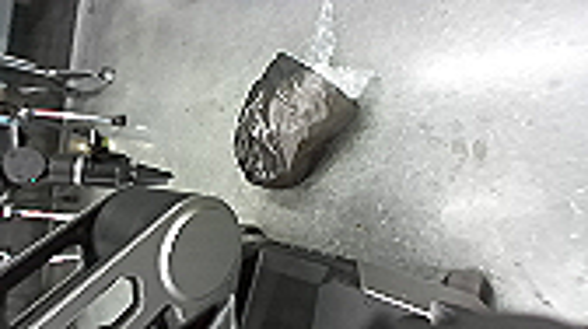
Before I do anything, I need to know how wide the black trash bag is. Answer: Somewhere near 230 mm.
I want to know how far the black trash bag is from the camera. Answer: Its depth is about 715 mm.
